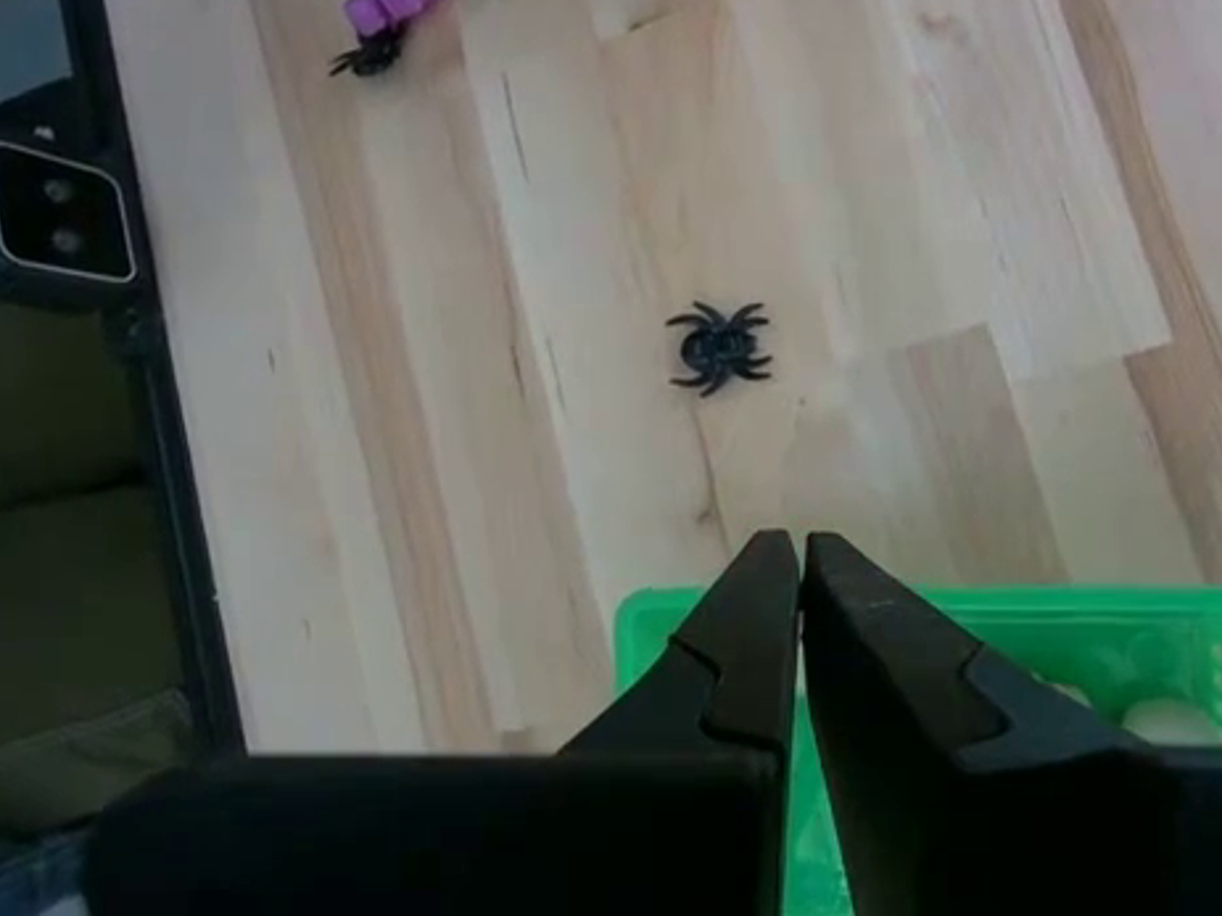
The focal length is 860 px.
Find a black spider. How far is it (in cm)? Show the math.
Pixel: (721, 344)
Endpoints: (715, 310), (724, 383)
Size in the image = √((724 − 715)² + (383 − 310)²) = 74 px
Actual size ≈ 2.2 cm
Depth = focal length × actual size / size in the image = 860 × 2.2 / 74 = 25.6 cm
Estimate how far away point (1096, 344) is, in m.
0.229
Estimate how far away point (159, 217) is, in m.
0.317
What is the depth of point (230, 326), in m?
0.306
